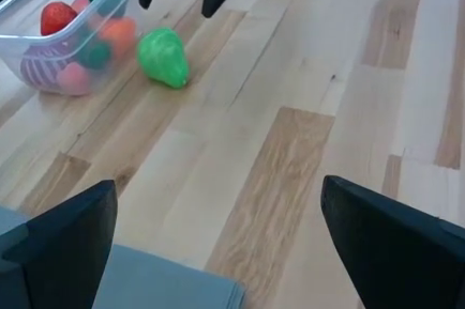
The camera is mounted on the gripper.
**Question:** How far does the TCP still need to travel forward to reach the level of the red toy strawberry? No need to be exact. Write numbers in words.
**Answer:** thirty-one centimetres

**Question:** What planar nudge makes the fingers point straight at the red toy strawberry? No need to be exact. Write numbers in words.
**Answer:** fifteen centimetres left; five centimetres up

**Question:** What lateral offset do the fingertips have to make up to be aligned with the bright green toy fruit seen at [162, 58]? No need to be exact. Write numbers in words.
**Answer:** three centimetres left

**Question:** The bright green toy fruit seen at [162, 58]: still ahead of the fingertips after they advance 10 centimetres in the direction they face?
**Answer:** yes

